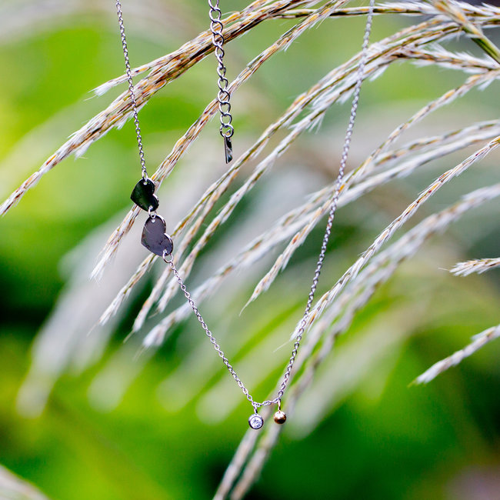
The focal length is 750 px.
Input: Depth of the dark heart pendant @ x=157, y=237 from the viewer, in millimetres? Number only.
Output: 193
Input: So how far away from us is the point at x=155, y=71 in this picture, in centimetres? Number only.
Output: 15.7
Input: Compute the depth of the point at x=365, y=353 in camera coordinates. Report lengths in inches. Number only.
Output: 10.2
